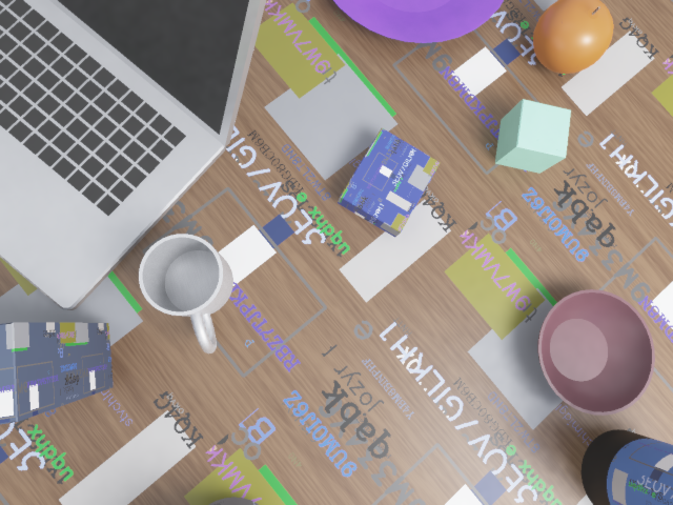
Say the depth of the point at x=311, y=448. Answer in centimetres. I'd say 46.4 cm.
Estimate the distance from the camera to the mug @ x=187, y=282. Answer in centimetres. Around 47.2 cm.
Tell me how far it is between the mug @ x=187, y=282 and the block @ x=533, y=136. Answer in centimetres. I get 37.7 cm.
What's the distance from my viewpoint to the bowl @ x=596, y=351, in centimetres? Close to 50.3 cm.
